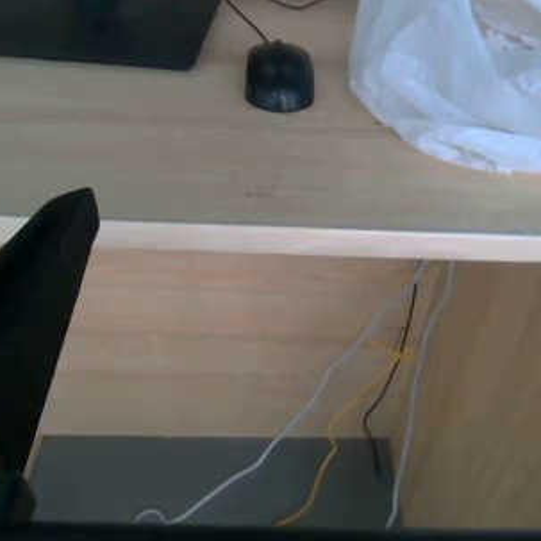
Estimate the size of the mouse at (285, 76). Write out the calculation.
Actual span ≈ 4.7 cm
Opposite edges: (247, 76), (313, 76)
Span in pixels = 313 - 247 = 66 px
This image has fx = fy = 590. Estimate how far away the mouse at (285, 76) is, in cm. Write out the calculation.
Distance = focal length × actual span / span in pixels = 590 × 4.7 / 66 = 42.0 cm
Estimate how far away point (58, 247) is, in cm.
10.6
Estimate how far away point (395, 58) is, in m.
0.405
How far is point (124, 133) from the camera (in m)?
0.373
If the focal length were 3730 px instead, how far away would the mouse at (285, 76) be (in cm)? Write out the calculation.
Distance = focal length × actual span / span in pixels = 3730 × 4.7 / 66 = 265.6 cm
